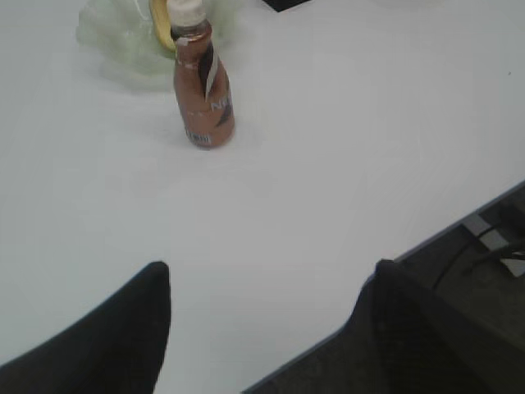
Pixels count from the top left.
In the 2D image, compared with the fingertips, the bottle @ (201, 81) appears higher.
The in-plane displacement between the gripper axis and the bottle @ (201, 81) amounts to 6.5 cm to the left and 2.4 cm up.
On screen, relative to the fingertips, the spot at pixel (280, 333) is lower.
